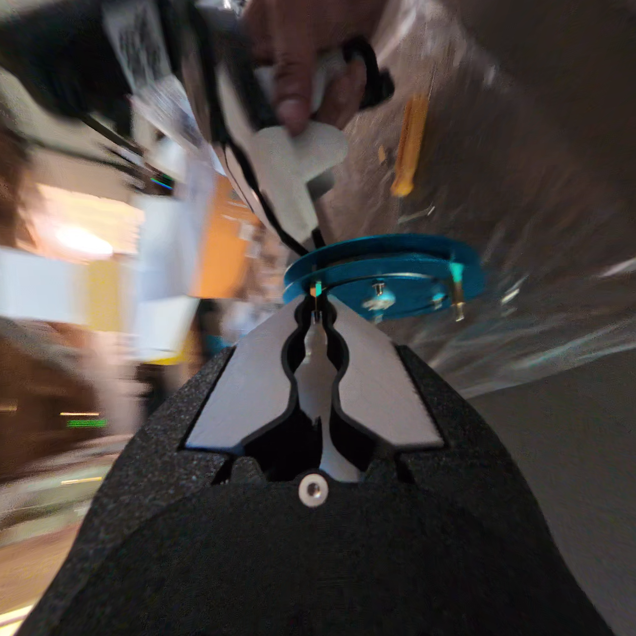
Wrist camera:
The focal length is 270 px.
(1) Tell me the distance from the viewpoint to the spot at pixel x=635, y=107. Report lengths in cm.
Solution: approximately 12.3 cm
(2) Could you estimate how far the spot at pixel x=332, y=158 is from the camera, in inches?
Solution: approximately 5.9 in
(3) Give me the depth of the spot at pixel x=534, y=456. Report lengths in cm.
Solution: approximately 15.6 cm
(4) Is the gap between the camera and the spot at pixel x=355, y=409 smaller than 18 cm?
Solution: yes
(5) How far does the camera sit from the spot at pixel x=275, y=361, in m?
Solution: approximately 0.087 m
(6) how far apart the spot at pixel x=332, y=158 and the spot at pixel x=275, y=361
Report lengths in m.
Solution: approximately 0.122 m
